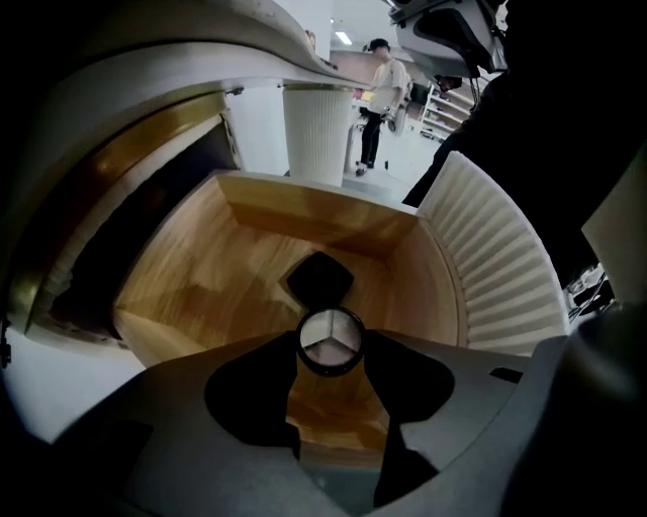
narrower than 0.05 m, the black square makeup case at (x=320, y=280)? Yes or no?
No
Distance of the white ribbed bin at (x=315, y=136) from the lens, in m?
Looks like 0.491 m.
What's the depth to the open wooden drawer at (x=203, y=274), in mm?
Its depth is about 192 mm.
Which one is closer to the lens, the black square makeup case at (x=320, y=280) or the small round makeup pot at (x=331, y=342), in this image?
The small round makeup pot, I think.
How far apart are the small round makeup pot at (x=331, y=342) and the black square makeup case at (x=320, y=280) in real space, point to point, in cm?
They're about 10.3 cm apart.
